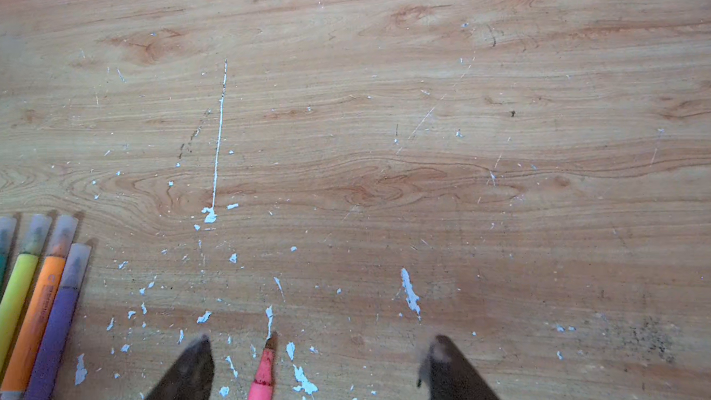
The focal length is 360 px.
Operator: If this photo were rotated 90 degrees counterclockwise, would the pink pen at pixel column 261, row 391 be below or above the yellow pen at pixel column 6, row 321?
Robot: above
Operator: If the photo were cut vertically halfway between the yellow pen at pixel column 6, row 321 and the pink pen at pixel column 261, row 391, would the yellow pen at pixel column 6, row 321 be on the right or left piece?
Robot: left
